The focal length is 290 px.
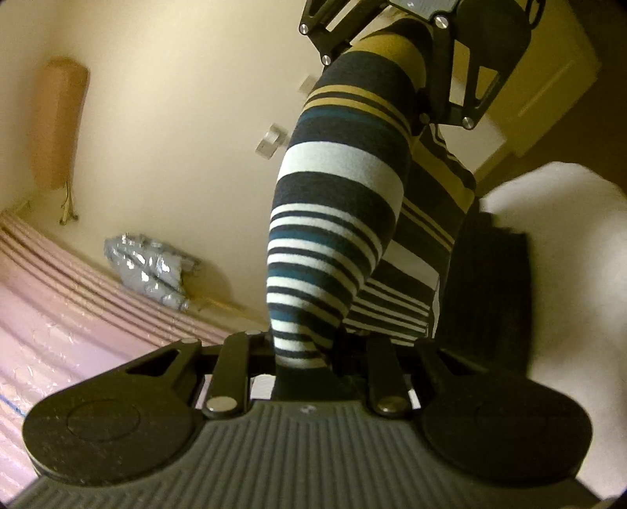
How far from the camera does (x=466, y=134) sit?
1.310 metres

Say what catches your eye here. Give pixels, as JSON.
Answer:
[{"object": "striped garment", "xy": [337, 204]}]

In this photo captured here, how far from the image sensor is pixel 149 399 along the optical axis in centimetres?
5.9

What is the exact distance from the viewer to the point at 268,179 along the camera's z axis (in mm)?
1657

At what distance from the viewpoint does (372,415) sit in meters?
0.063

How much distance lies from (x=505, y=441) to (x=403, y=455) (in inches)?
0.96

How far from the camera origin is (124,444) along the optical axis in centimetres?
4.5

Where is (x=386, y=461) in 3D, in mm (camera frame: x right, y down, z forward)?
(15, 42, 49)

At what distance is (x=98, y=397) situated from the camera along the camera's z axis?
0.054 meters

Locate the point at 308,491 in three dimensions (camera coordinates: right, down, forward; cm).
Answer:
(-0.1, 4.5, 4.3)

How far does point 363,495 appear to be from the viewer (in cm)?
4.2

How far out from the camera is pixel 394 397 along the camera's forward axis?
0.215 feet

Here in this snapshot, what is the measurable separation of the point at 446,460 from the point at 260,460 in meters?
0.039

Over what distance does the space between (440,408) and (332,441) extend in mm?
27
